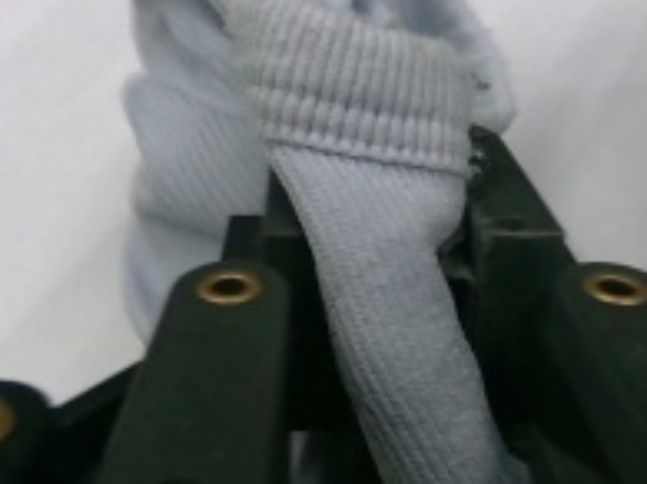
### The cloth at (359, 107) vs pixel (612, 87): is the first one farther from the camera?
No

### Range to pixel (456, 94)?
About 9.7 cm

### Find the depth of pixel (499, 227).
About 8.6 cm

